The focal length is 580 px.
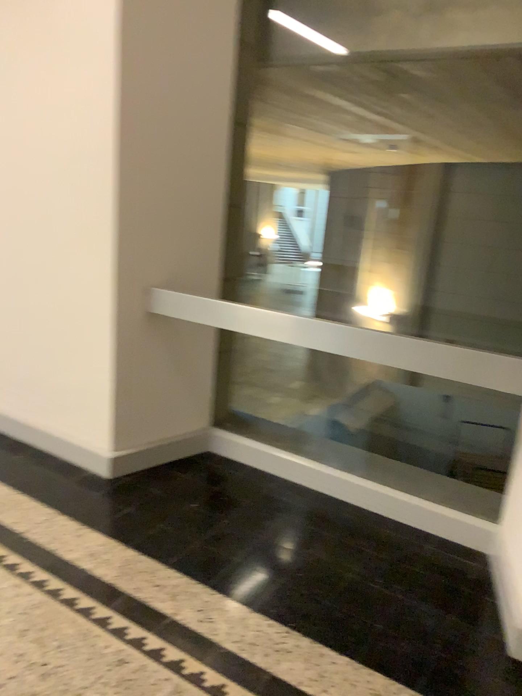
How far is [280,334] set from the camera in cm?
243

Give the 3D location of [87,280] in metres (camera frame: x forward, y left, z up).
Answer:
(2.76, 0.84, 0.31)

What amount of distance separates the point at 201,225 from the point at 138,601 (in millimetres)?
1759

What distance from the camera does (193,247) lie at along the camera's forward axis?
2.93 metres

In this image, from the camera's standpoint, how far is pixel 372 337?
2.23 meters

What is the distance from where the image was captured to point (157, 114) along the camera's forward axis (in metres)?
2.62

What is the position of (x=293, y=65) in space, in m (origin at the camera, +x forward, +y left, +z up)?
(3.30, -0.18, 1.60)

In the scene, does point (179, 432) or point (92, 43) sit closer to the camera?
point (92, 43)

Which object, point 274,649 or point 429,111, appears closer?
point 274,649

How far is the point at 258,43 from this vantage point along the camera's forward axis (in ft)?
10.2

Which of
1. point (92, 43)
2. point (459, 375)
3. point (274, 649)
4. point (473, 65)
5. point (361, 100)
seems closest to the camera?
point (274, 649)

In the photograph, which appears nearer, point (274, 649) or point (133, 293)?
point (274, 649)

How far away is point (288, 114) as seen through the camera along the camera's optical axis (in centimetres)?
455

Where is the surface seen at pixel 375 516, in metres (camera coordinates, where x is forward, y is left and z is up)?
(2.70, -0.53, -0.80)

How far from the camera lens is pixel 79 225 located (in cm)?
273

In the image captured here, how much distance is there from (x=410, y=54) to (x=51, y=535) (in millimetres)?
2829

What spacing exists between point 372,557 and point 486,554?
1.60 ft

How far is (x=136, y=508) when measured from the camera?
2.64 meters

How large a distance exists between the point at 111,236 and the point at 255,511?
143 cm

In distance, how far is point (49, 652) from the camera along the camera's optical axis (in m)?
1.80

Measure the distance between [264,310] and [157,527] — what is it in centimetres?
105

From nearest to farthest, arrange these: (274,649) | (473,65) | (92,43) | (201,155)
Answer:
(274,649)
(92,43)
(201,155)
(473,65)

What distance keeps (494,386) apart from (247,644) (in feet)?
3.97
